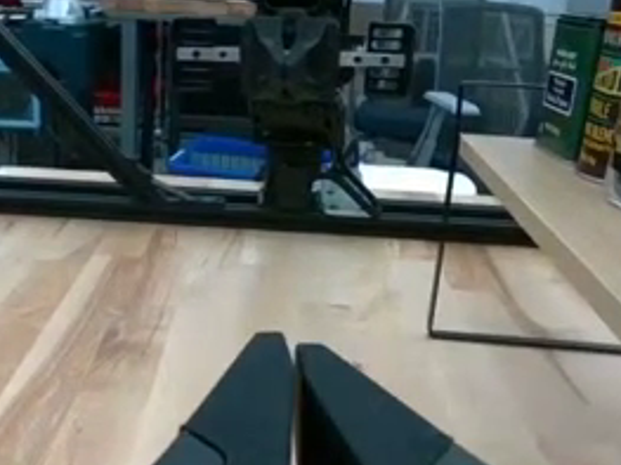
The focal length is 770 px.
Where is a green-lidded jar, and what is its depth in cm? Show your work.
Pixel: (577, 31)
Edge pixels: (556, 152), (582, 17)
Size in pixels = √((582 - 556)² + (152 - 17)²) = 137 px
Real size ≈ 7.7 cm
Distance from the camera = focal length · real size / size in pixels = 770 · 7.7 / 137 = 43.3 cm
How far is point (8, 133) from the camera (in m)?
2.699
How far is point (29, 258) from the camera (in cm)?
66.2
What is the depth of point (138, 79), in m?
2.685
